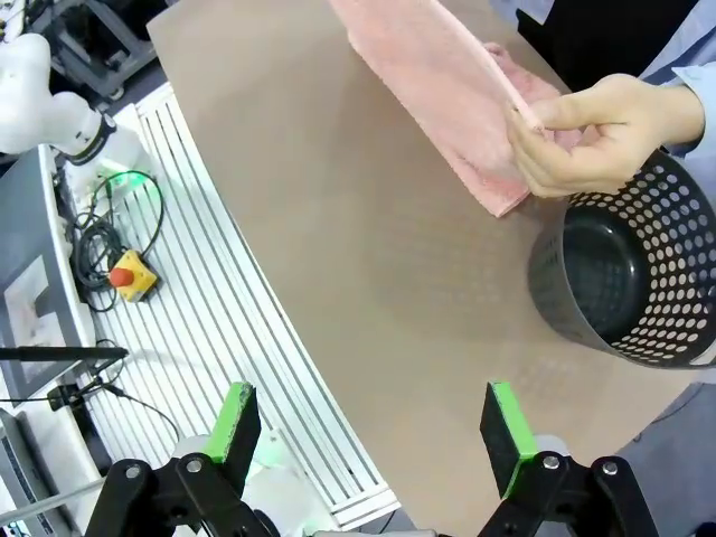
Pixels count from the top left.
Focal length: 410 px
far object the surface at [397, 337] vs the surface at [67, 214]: The surface at [67, 214].
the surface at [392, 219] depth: 572 millimeters.
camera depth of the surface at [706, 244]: 359 millimeters.
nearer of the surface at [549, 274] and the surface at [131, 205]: The surface at [549, 274].
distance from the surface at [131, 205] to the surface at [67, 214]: 206 millimeters.
